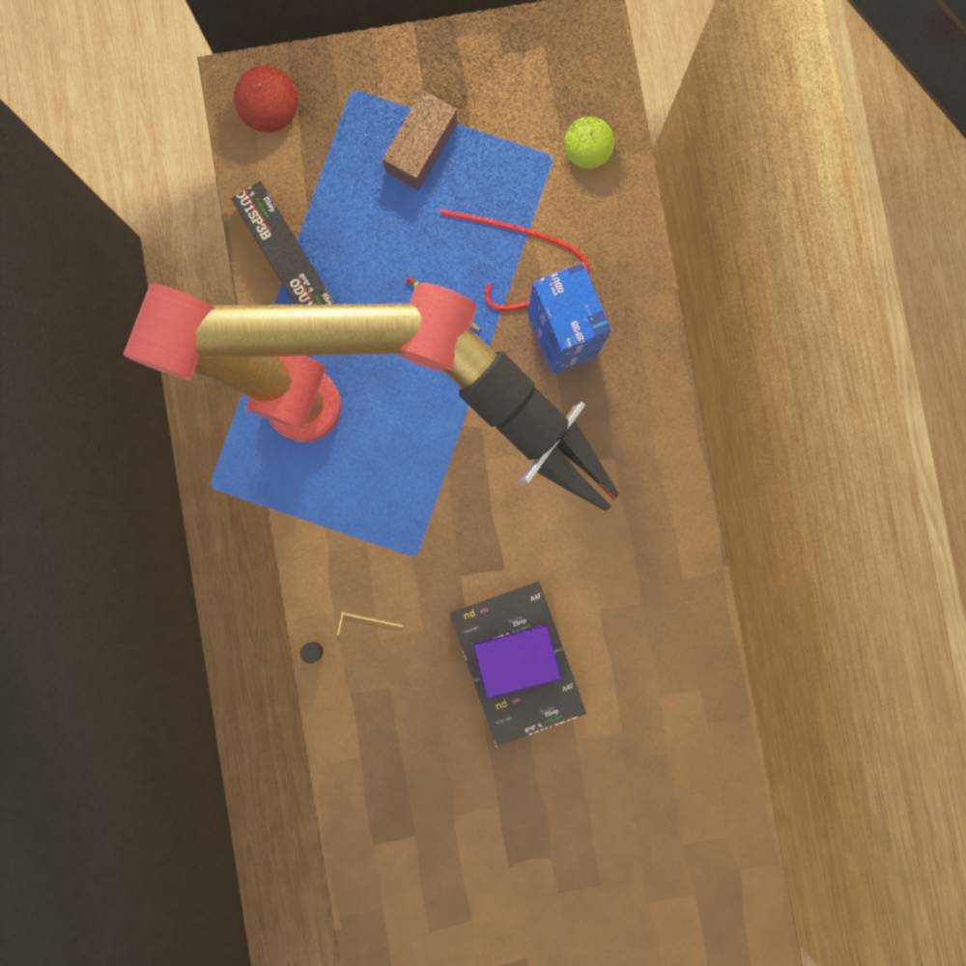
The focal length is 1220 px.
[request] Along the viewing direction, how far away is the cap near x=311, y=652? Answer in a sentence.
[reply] The cap near x=311, y=652 lies at roughly 1.56 m from the camera.
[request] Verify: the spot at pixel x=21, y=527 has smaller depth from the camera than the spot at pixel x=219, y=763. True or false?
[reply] True
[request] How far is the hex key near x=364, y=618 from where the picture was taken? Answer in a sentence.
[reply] In camera coordinates, the hex key near x=364, y=618 has a depth of 1.59 m.
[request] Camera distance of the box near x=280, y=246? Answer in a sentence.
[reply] From the viewpoint of this photo, the box near x=280, y=246 is 1.58 m away.
